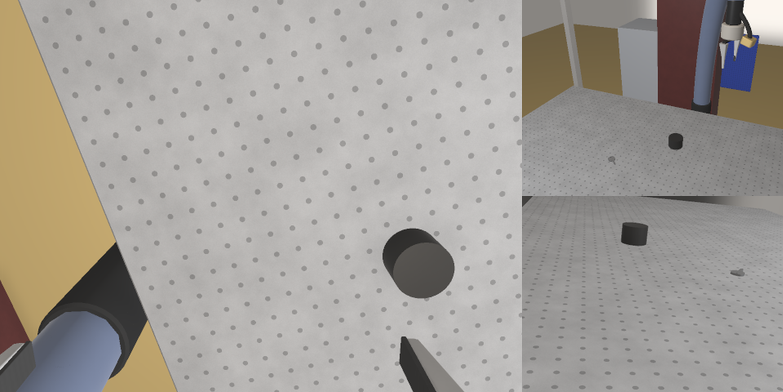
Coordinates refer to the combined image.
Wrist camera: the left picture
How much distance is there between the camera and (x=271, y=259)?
40.8cm

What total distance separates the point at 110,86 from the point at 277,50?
147mm

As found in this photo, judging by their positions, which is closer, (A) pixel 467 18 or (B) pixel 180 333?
(A) pixel 467 18

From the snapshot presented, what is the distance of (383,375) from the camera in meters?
0.439

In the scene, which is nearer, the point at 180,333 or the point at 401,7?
the point at 401,7

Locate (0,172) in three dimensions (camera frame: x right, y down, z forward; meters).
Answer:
(-0.835, -0.074, 1.371)

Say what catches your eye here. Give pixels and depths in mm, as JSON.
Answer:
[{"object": "cylinder", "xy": [417, 263], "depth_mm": 367}]

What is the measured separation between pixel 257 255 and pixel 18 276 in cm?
136.0

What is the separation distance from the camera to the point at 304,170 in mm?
385

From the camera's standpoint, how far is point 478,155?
1.242 ft

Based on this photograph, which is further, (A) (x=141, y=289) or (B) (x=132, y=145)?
(A) (x=141, y=289)

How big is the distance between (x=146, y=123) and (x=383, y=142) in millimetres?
208

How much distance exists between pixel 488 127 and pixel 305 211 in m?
0.175

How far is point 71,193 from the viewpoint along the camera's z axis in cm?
138.4

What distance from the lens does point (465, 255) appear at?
403 millimetres

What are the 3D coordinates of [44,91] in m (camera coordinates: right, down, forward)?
(-0.656, -0.319, 1.302)

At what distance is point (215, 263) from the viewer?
1.345 feet

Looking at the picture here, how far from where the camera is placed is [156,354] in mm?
1535
